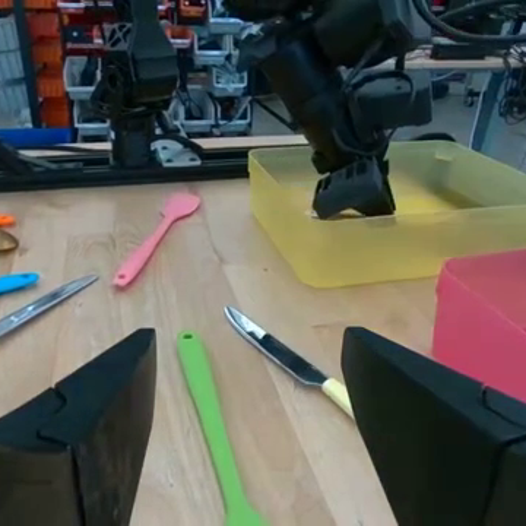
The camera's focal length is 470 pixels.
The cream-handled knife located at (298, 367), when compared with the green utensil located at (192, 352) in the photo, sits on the right.
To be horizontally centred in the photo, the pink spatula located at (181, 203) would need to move right.
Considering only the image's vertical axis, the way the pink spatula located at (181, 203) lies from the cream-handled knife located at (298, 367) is up.
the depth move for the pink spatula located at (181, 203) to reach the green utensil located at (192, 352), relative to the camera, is closer
